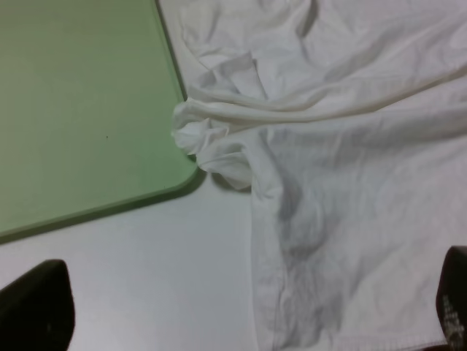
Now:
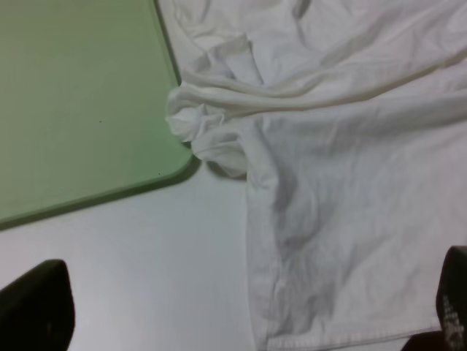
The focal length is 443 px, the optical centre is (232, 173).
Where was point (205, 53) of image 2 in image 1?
[210, 70]
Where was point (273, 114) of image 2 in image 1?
[277, 125]
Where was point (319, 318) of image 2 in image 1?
[326, 330]
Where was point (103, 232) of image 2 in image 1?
[108, 243]
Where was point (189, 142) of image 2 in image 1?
[194, 155]
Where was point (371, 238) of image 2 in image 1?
[378, 249]
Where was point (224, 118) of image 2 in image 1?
[229, 131]
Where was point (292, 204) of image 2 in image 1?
[298, 214]
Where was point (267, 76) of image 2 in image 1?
[271, 91]
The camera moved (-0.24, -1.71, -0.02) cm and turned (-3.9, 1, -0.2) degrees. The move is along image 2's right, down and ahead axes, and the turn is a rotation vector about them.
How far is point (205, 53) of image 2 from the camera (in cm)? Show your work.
Match in image 1: (210, 70)
Lens distortion: small
With the camera's turn undone = (210, 70) rotated by (3.9, -1, 0.2) degrees = (202, 37)
Shift in y = 37 − 53 = -16 px
Pixels from centre = 37 − 173 = -136 px
Depth = (focal length × move down − pixels from centre × move ahead) ÷ shift = (443 × (-1.71) − (-136) × (-0.02)) ÷ (-16) = (-757.53 − 2.72) ÷ (-16) = -760.25 ÷ (-16) = 47.5 cm
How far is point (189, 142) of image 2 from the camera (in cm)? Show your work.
Match in image 1: (194, 155)
Lens distortion: small
With the camera's turn undone = (194, 155) rotated by (3.9, -1, 0.2) degrees = (186, 124)
Shift in y = 124 − 142 = -18 px
Pixels from centre = 124 − 173 = -49 px
Depth = (focal length × move down − pixels from centre × move ahead) ÷ shift = (443 × (-1.71) − (-49) × (-0.02)) ÷ (-18) = (-757.53 − 0.98) ÷ (-18) = -758.51 ÷ (-18) = 42.1 cm
